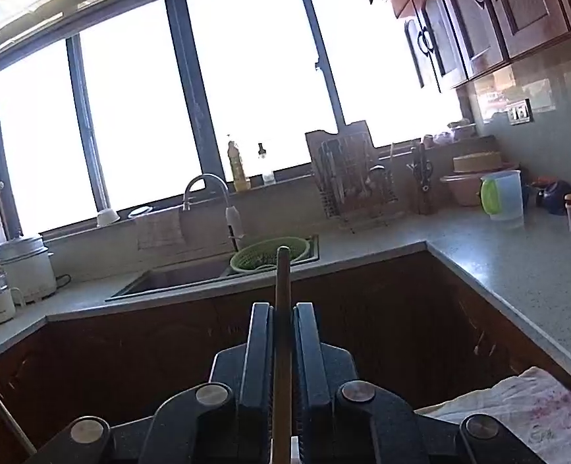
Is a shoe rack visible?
No
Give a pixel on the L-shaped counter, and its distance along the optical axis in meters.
566,285, 0.63 m
